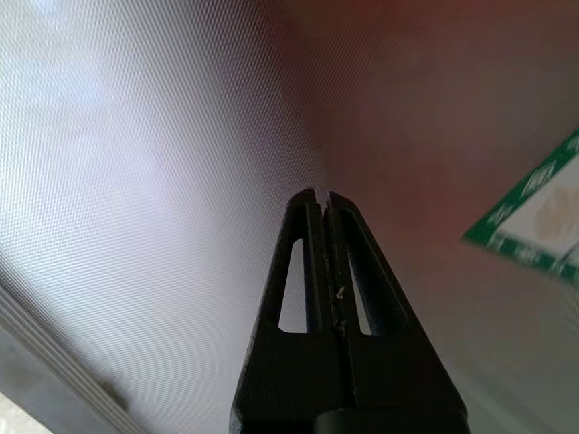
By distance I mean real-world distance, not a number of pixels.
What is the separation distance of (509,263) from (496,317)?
0.238 feet

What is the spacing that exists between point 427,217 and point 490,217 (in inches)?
1.95

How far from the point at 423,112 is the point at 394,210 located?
0.094 metres

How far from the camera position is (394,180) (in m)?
0.353

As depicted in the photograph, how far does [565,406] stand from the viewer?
0.489m

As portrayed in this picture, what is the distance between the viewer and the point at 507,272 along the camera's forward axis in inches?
15.36

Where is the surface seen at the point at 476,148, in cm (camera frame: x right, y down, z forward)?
(13.6, -5.0, 32.0)

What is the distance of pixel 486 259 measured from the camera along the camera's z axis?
387mm

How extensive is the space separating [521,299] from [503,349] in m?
0.073

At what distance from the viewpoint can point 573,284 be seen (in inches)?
15.04

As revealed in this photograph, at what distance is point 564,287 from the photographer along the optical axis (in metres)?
0.386

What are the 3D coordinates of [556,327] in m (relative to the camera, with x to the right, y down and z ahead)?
(0.255, 0.106, 0.417)

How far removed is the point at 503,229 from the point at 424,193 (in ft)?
0.242

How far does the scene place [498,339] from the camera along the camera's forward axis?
0.443 m

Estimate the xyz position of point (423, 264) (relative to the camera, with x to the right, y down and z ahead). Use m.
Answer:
(0.123, 0.044, 0.404)

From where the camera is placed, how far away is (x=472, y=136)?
12.38 inches

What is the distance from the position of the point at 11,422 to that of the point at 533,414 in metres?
1.932

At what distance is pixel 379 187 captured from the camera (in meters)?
0.360
